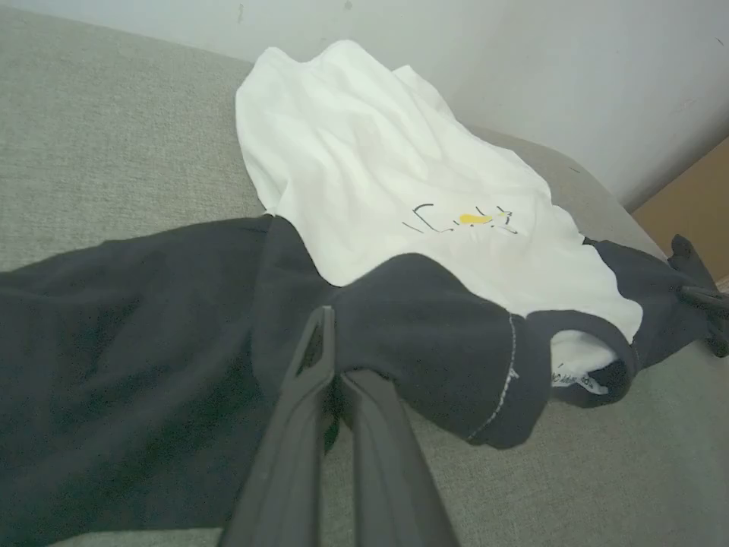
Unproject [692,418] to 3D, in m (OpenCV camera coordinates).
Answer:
(0.247, 0.109, 0.285)

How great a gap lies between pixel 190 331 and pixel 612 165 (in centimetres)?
100.1

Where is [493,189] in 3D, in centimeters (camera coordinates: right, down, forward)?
(10.8, -7.0, 32.0)

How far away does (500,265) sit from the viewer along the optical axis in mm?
257

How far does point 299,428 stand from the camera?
65 mm

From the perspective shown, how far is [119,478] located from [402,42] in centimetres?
56.7

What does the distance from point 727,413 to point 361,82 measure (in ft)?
1.385

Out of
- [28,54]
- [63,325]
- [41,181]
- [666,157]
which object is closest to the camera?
[63,325]

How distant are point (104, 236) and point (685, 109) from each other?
1.030 m

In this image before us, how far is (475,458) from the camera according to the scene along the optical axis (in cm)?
18.8

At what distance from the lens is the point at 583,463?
215 millimetres

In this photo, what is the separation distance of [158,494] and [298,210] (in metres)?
0.142

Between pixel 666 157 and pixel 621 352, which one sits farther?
pixel 666 157

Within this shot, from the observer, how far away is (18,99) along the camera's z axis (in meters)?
0.191

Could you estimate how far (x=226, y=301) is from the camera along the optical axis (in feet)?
0.543

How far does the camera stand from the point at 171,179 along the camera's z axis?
0.198 metres

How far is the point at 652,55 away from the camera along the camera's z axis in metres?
0.635

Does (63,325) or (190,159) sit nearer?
(63,325)

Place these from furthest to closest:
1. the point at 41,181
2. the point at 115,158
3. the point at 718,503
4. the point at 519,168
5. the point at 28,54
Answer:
the point at 519,168 → the point at 718,503 → the point at 28,54 → the point at 115,158 → the point at 41,181

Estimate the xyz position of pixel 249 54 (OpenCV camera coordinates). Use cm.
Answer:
(-14.8, -28.2, 46.8)

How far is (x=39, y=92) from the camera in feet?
0.657

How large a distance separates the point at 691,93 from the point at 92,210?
3.303ft

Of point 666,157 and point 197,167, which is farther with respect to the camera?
point 666,157
